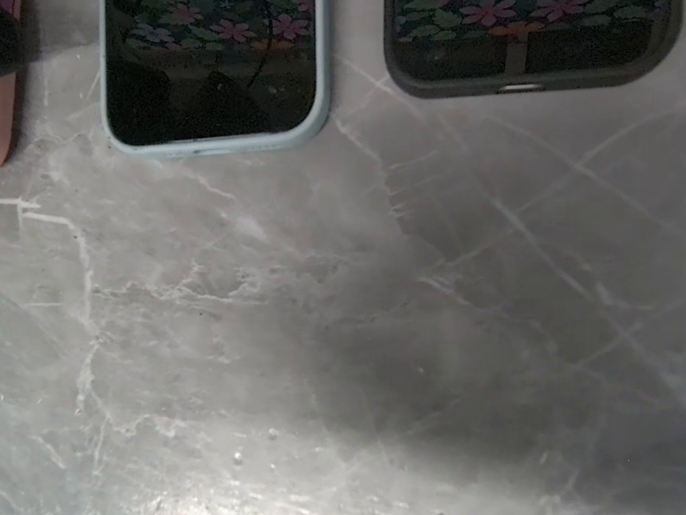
estimated depth of the light blue case seen at 214,2 - 149mm
estimated depth of point 614,65 - 135mm
estimated depth of point 200,514 - 154mm
estimated depth of point 4,496 - 165mm
estimated depth of point 124,76 - 153mm
estimated depth of point 50,104 - 169mm
